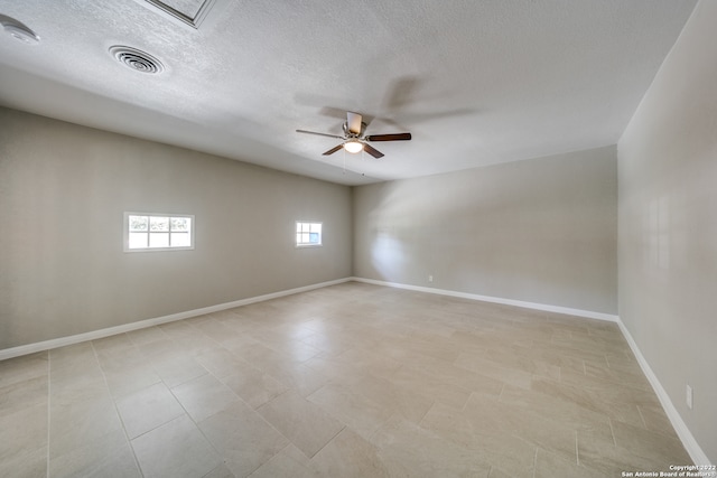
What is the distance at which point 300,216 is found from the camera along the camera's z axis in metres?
5.86

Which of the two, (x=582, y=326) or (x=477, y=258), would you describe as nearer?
(x=582, y=326)

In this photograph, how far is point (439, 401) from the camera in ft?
6.63

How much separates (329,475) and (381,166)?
464cm

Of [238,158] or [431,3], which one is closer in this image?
[431,3]

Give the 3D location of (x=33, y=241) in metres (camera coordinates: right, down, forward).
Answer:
(-3.85, 0.03, 2.87)

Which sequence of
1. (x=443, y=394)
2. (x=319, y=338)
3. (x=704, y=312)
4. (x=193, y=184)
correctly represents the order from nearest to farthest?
(x=704, y=312) < (x=443, y=394) < (x=319, y=338) < (x=193, y=184)

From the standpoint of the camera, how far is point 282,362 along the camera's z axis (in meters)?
2.65

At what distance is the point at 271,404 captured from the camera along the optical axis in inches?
78.1

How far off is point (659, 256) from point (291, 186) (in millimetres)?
5623

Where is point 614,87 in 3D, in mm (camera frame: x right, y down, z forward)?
(2432, -1437, 2309)

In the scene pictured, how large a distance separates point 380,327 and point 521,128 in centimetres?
336

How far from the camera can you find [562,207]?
166 inches

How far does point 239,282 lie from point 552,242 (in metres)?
5.84

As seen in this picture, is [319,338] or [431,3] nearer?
[431,3]

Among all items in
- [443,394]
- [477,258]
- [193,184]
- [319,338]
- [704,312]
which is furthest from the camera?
[477,258]

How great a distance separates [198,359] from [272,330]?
0.97m

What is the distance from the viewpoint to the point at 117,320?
3398 millimetres

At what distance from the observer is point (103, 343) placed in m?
3.10

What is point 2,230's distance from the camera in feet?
8.90

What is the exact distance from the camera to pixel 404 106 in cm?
265

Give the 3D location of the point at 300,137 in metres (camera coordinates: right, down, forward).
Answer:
(-0.83, -1.46, 3.48)

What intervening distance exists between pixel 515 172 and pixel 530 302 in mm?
2462
